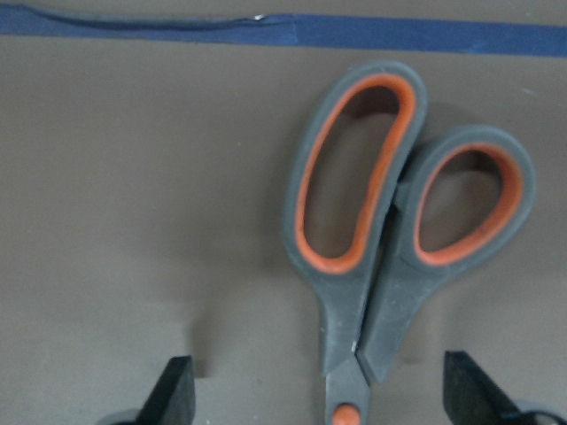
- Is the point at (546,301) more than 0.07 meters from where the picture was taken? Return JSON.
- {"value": true}
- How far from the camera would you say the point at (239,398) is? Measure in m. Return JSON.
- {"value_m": 0.151}
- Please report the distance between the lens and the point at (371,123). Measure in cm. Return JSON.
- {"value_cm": 13.8}
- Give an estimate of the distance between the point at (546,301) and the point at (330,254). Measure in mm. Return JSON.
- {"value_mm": 82}
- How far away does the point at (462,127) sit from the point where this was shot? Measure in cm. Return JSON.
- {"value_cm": 13.3}
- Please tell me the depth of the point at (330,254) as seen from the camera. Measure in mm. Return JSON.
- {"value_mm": 144}
